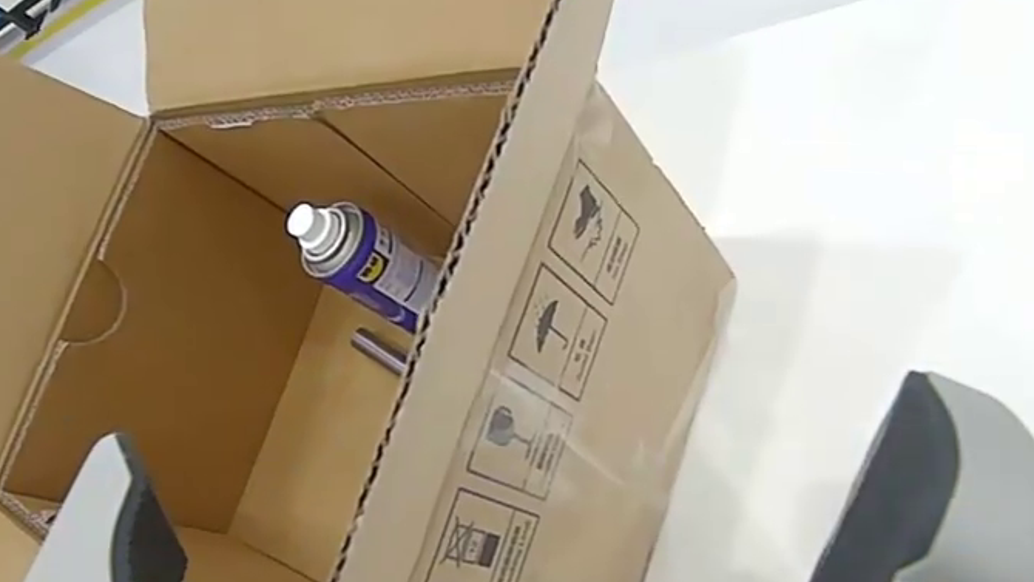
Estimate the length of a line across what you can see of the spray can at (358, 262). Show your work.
Actual size ~ 4.2 cm
Edge pixels: (341, 292), (381, 224)
Size in the image = sqrt((381 - 341)**2 + (292 - 224)**2) = 79 px
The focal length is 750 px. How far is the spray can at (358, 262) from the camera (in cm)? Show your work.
Depth = focal length * actual size / size in the image = 750 * 4.2 / 79 = 39.9 cm
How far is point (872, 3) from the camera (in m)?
0.37
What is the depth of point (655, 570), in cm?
34.3
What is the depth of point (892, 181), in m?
0.34
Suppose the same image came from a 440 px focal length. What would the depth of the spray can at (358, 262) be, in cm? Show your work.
Depth = focal length * actual size / size in the image = 440 * 4.2 / 79 = 23.4 cm
